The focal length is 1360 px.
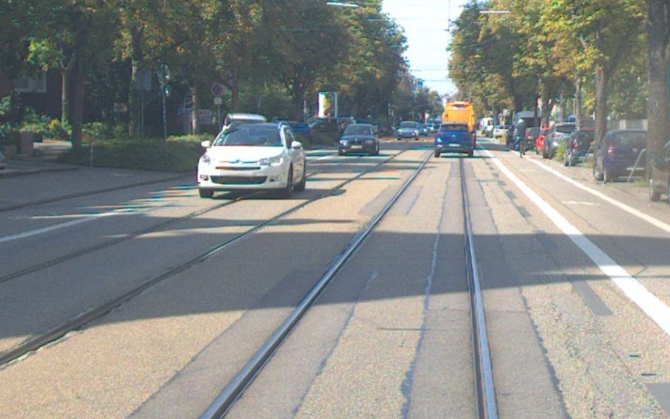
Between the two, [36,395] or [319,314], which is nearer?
[36,395]

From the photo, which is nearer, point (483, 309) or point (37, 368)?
point (37, 368)

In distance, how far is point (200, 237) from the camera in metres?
18.8

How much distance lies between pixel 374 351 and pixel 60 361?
2048 mm

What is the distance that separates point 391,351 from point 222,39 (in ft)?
173

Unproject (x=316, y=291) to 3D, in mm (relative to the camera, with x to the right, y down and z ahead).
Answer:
(-152, 718, 12624)

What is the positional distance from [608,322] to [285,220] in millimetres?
11841

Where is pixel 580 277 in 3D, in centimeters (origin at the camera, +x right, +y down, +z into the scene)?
(249, 67, 1367)

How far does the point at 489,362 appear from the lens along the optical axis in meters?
9.00

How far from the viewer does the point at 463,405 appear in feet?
24.3

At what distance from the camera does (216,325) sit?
1049cm

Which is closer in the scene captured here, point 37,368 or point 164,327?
point 37,368

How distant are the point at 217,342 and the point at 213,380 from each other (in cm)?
158

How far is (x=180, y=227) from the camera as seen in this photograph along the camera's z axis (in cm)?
2039

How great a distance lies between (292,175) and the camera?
92.9 ft

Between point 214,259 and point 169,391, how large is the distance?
305 inches

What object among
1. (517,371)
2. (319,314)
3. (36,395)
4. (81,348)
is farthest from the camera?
(319,314)

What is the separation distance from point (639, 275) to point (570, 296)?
227cm

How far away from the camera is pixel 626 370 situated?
8.42 meters

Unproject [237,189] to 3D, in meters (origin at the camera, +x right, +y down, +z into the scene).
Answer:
(-1.94, -0.40, 27.89)

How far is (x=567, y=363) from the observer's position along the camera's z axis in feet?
28.3

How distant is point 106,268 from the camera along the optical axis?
1484 cm

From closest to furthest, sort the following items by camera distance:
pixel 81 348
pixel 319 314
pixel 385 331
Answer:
pixel 81 348 < pixel 385 331 < pixel 319 314
